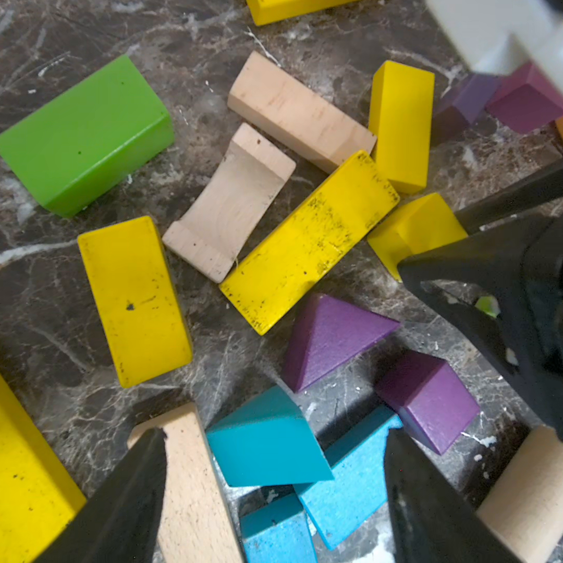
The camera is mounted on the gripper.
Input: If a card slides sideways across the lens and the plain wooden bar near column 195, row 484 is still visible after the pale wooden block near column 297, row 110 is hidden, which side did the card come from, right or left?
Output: Right
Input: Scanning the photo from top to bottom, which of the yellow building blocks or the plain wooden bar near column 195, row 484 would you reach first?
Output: The yellow building blocks
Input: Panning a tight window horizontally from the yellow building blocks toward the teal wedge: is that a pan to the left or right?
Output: Right
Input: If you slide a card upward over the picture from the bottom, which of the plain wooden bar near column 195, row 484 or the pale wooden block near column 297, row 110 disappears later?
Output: The pale wooden block
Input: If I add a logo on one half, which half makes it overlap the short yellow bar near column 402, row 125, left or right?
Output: Right
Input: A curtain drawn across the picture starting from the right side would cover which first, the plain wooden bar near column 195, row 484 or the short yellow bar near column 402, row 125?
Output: The short yellow bar
